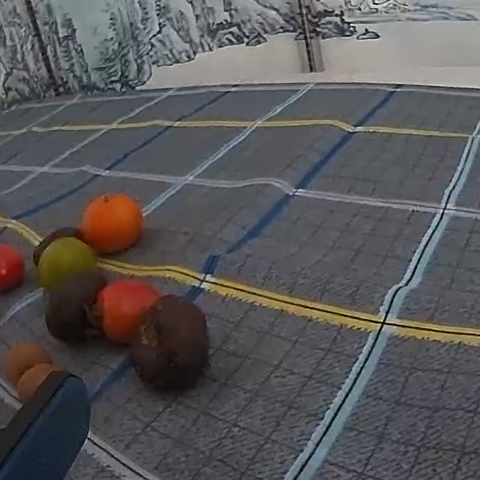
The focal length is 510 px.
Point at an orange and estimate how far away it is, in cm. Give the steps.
Pixel: (113, 220)
Edge pixels: (111, 194), (111, 253)
Span in pixels = 253 - 194 = 59 px
True span ≈ 3.8 cm
Distance = focal length × true span / span in pixels = 510 × 3.8 / 59 = 32.8 cm
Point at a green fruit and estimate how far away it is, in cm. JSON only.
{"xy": [67, 257], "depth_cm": 27.0}
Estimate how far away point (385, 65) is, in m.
0.707
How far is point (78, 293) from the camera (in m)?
0.240
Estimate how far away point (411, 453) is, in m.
0.170
